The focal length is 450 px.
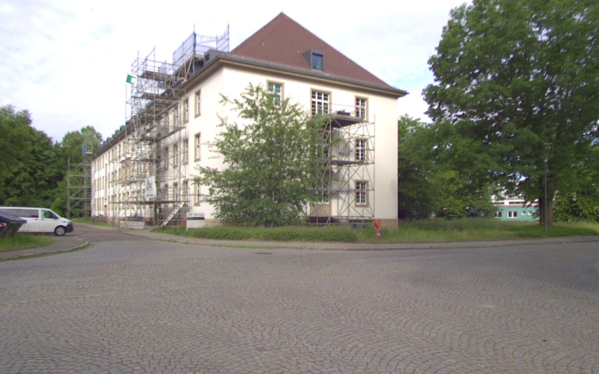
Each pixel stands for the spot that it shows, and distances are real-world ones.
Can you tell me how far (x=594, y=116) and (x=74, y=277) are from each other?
3260cm

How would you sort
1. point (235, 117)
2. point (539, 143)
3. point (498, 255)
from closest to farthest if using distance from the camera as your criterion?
point (498, 255)
point (539, 143)
point (235, 117)

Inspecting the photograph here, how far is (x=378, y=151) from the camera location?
39571mm

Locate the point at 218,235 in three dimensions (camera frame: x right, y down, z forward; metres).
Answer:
(-4.55, 2.66, 25.27)

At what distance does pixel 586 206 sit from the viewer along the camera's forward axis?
178 feet

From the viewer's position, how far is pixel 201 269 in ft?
37.6

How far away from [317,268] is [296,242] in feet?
34.7

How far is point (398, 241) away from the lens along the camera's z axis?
23099 millimetres

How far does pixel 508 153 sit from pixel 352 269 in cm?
2442

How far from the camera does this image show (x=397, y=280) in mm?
10030

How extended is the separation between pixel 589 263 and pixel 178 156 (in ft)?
109

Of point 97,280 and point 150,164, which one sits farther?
point 150,164

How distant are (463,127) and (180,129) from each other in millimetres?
23236

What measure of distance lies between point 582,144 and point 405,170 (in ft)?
75.3

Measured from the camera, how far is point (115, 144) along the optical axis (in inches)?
2622

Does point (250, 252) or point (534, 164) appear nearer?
point (250, 252)

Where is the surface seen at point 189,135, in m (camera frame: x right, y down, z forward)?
(-9.33, -4.23, 38.11)

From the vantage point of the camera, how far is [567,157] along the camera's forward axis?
3177 cm

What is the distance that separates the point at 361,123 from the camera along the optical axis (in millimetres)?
38655

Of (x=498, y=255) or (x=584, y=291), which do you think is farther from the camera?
(x=498, y=255)

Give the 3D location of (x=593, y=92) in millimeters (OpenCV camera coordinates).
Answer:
(18466, -5763, 29262)

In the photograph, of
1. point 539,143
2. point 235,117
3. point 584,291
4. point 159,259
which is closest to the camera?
point 584,291

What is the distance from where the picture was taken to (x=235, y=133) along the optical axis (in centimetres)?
2632
